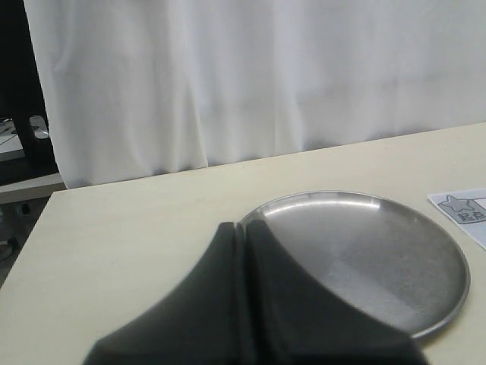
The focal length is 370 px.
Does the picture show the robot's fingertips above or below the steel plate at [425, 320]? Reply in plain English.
In the picture, the robot's fingertips are above the steel plate at [425, 320].
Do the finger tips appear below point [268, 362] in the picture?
No.
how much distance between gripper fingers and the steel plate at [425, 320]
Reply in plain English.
It measures 28.8 centimetres.
